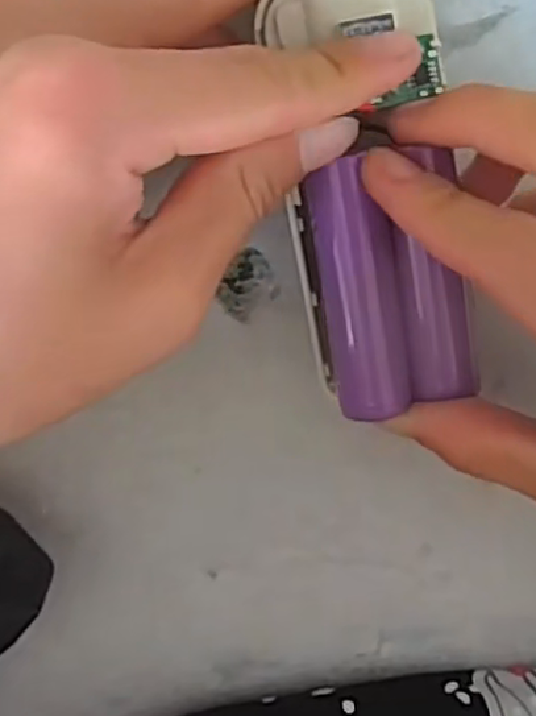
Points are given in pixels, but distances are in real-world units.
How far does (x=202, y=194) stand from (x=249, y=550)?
0.372 ft

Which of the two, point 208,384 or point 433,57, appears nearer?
point 433,57

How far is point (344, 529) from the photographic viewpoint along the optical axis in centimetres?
23.4

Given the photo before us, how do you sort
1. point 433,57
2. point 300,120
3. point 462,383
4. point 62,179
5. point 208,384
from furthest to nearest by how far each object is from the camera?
1. point 208,384
2. point 462,383
3. point 433,57
4. point 300,120
5. point 62,179

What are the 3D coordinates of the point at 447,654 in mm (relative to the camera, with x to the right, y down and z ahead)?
(50, 81, 239)

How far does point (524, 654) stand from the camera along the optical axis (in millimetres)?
240

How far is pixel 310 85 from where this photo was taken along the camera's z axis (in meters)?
0.15

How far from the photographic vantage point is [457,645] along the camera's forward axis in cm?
23.8

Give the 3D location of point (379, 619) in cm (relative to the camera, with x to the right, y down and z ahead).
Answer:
(3.1, 7.1, 23.8)

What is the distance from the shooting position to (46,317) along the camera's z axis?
0.465 feet

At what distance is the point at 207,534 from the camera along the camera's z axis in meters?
0.23

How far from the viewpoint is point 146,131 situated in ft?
0.44

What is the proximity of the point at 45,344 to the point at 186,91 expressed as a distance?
0.05 m

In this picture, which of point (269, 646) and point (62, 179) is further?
point (269, 646)

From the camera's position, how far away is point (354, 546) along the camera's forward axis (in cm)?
23.5

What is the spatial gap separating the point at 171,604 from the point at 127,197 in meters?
0.14

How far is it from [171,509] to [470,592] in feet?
0.28

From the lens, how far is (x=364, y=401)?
0.20 metres

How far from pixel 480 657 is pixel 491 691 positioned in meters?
0.01

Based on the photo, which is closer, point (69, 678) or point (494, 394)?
point (494, 394)

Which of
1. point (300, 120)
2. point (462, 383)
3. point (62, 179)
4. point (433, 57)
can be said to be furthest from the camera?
point (462, 383)

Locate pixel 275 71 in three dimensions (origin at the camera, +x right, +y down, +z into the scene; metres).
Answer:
(0.001, -0.054, 0.150)

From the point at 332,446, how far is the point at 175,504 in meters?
0.04
